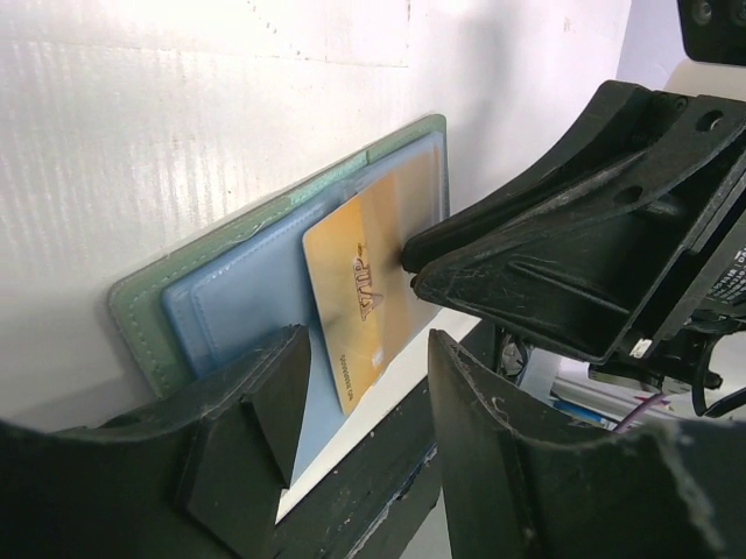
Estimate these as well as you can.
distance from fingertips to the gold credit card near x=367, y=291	4 centimetres
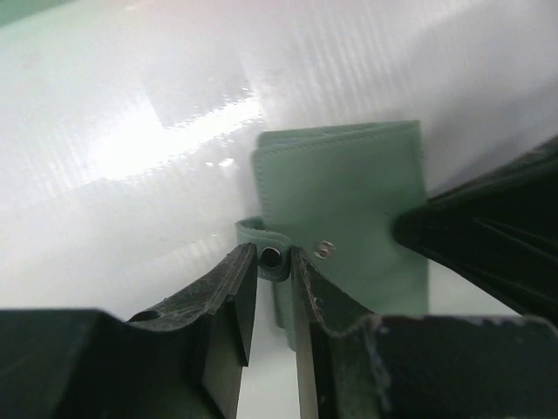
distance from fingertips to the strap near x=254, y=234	1 centimetre
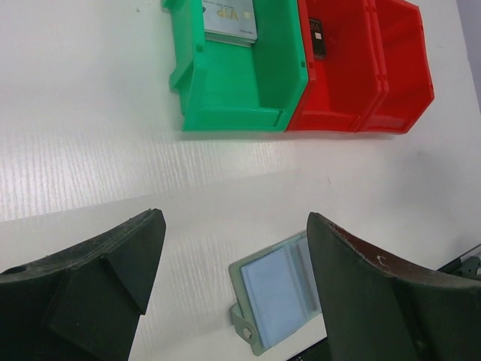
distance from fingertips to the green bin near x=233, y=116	17 centimetres
